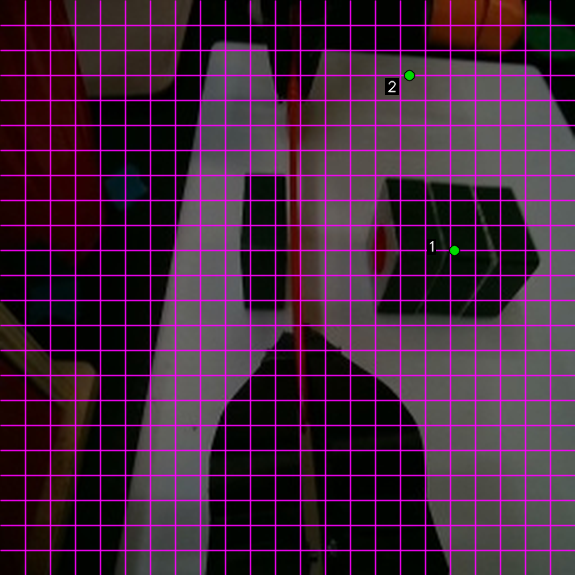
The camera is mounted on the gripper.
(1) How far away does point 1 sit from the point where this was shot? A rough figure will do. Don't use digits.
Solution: fifteen centimetres
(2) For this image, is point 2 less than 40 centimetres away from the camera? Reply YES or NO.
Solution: YES
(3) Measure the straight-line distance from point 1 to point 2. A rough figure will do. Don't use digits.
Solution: nineteen centimetres
